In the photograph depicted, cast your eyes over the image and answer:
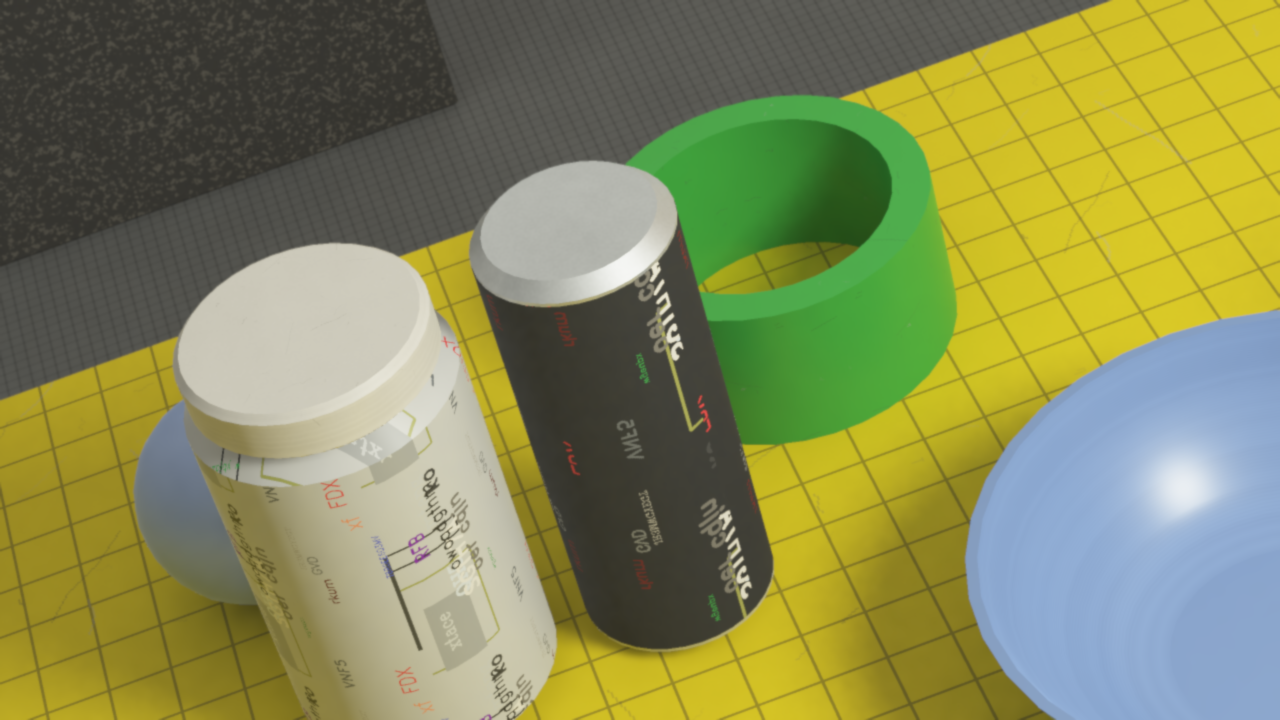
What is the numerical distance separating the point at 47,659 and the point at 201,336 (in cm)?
16.0

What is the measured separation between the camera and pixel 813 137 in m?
1.002

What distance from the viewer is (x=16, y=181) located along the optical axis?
2244mm

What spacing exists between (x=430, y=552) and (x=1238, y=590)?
209mm

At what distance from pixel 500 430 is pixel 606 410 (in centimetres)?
14.9

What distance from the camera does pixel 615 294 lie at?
83.3 centimetres

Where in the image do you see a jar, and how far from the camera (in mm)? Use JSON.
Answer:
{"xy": [363, 490], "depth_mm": 838}

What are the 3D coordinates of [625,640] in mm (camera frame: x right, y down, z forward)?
(-4, 75, 917)

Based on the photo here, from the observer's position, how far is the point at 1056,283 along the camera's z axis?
99.4 cm

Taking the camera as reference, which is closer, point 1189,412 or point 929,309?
point 1189,412

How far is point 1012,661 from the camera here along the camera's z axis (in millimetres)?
829

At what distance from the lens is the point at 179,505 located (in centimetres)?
93.0

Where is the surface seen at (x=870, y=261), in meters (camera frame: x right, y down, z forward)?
(0.064, -0.027, 0.945)

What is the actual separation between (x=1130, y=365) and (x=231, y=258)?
55.05 inches

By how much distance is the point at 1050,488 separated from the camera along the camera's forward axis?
0.888 meters

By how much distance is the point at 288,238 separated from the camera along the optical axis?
7.348ft

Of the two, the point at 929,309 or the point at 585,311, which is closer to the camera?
the point at 585,311

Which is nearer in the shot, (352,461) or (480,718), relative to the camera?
(352,461)
